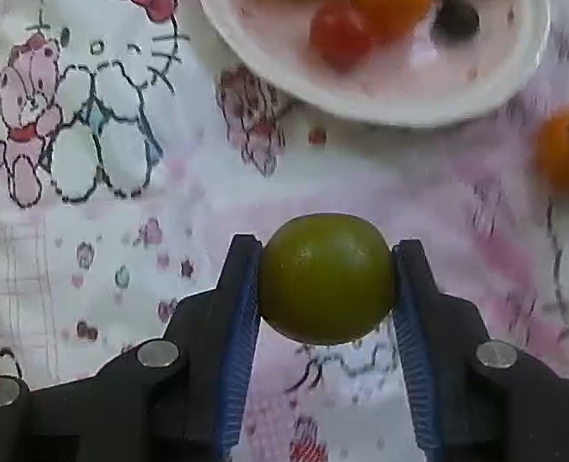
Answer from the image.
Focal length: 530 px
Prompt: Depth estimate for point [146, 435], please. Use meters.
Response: 0.070

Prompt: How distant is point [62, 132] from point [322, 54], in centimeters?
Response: 12.9

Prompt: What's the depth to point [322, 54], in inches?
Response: 9.7

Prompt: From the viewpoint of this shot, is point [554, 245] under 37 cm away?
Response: Yes

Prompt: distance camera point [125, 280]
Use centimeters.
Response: 21.3

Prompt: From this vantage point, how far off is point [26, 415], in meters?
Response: 0.072

